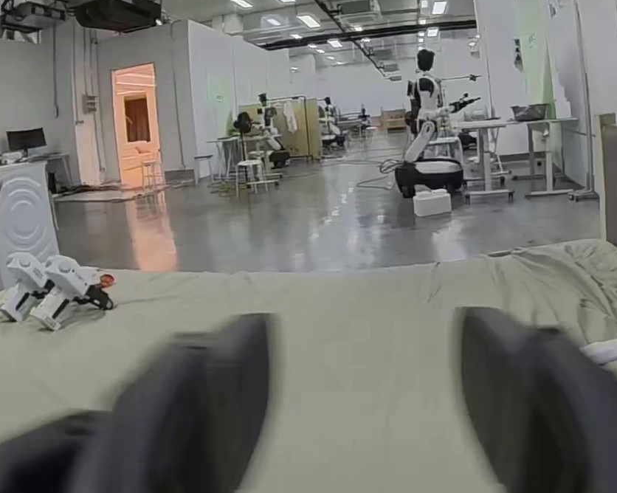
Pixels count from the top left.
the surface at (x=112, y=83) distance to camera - 718 centimeters
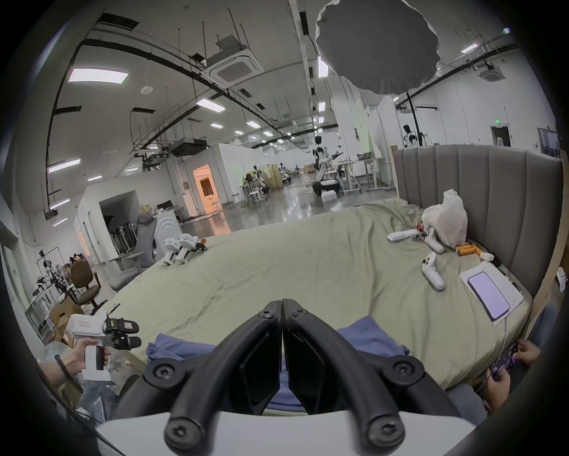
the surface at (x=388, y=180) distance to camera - 328 centimeters
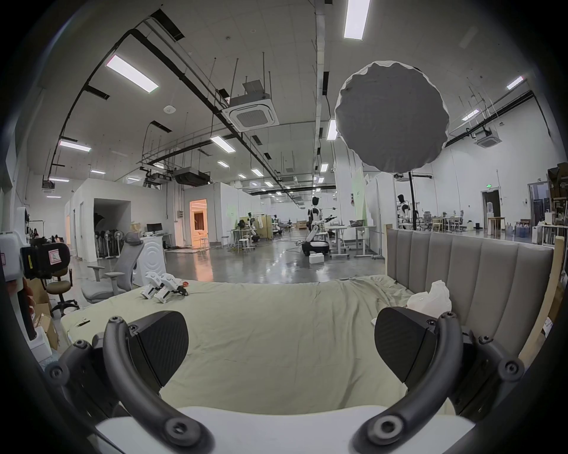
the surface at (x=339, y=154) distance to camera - 603 centimeters
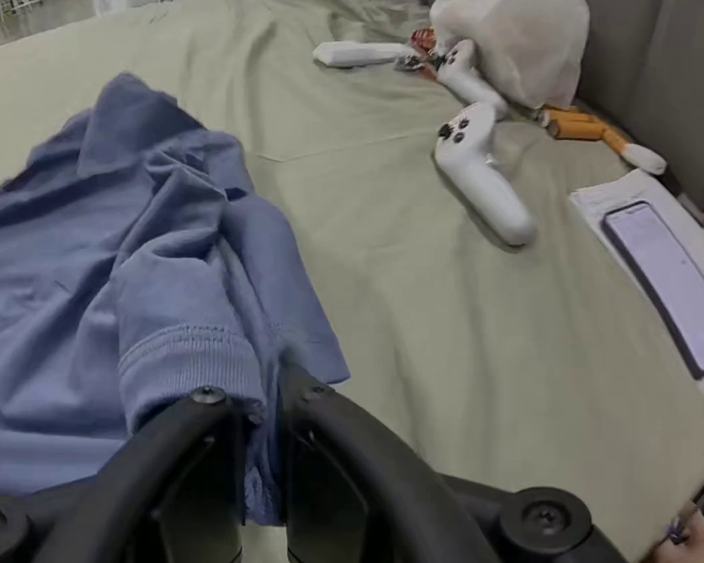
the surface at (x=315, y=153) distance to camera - 30 centimeters
